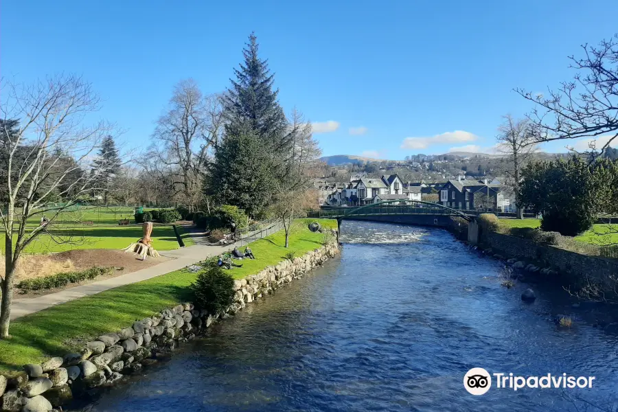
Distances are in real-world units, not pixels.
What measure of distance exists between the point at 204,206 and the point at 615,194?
39.8m

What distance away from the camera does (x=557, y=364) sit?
41.5ft

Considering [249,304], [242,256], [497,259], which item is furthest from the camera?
[497,259]

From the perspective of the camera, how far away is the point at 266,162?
38.2 meters

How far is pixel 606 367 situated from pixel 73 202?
16.4 meters

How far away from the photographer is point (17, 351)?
1052 cm

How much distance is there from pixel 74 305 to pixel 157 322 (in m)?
2.89

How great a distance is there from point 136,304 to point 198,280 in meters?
2.72

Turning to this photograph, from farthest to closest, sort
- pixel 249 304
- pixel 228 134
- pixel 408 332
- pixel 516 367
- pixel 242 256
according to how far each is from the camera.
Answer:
1. pixel 228 134
2. pixel 242 256
3. pixel 249 304
4. pixel 408 332
5. pixel 516 367

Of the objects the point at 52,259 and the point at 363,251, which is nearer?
the point at 52,259

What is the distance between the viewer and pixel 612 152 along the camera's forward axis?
6512 mm

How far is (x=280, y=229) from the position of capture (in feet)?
128

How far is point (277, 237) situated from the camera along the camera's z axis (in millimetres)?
34094

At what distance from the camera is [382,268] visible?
29.8m

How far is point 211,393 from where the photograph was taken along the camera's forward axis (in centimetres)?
1091

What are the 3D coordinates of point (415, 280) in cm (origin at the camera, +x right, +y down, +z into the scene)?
(664, 463, 2558)

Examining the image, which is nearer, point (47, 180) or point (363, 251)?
point (47, 180)

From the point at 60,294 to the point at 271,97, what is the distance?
36.1 meters

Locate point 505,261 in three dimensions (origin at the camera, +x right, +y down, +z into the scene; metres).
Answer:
(15.92, 4.47, 33.28)

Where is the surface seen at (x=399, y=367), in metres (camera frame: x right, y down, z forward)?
(2.76, 4.94, 12.57)

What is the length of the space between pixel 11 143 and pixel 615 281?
934 inches

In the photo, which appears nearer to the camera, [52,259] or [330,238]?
[52,259]

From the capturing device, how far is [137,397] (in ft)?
34.6
